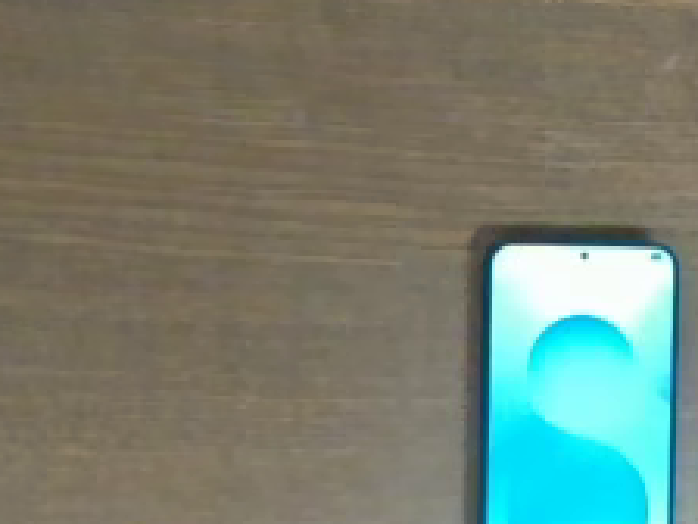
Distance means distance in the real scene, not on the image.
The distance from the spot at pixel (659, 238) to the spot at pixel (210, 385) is 186 millimeters.
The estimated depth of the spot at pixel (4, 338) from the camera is 374 millimeters.
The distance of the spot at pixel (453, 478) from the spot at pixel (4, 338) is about 178 millimeters.
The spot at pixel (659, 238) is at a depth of 404 millimeters.
